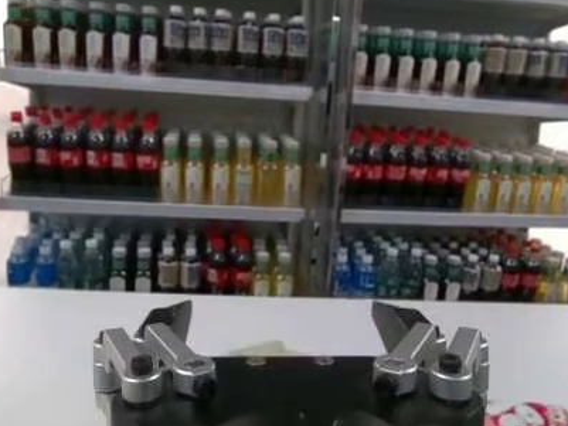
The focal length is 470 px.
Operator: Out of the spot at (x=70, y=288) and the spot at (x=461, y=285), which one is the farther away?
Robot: The spot at (x=461, y=285)
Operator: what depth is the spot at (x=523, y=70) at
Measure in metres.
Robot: 1.46 metres
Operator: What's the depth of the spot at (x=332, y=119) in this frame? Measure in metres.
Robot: 1.23 metres
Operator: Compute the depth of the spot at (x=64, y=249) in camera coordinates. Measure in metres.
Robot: 1.26 metres
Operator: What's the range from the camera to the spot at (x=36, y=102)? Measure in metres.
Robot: 1.44 metres
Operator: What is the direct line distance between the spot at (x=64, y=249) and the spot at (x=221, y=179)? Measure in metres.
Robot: 0.48 metres
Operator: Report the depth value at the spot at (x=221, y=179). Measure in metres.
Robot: 1.33 metres
